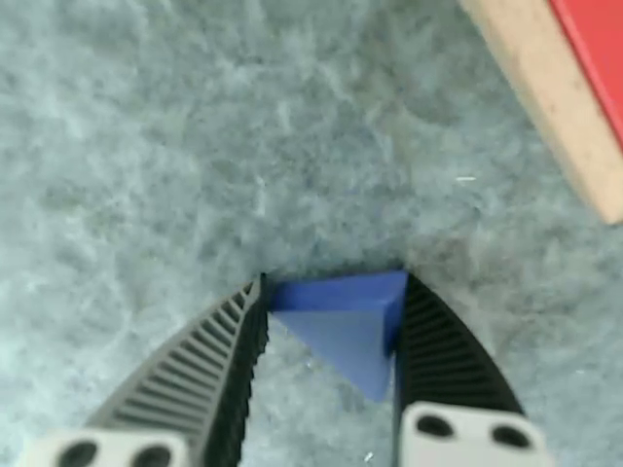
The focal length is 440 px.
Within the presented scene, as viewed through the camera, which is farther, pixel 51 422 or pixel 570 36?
pixel 51 422

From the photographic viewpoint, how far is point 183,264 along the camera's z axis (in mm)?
111

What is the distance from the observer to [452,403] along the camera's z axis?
0.081 m

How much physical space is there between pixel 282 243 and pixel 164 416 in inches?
1.81

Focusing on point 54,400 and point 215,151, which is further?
point 54,400

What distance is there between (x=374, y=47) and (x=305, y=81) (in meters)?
0.014

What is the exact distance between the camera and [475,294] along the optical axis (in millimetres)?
117

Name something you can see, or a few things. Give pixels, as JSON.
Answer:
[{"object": "dark blue triangle", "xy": [343, 325]}]

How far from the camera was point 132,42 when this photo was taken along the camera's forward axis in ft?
0.276

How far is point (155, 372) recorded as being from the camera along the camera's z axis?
0.090 m

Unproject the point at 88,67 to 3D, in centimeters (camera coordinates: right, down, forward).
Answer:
(-4.2, -3.2, 8.7)

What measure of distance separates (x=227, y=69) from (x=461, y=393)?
0.076 metres

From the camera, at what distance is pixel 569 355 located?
131 mm

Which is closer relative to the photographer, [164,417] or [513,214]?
[164,417]

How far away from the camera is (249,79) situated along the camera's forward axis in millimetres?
87

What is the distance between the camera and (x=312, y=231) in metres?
0.106

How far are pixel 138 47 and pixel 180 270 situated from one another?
53 millimetres

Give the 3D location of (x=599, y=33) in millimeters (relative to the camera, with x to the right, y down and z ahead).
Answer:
(49, -32, 72)
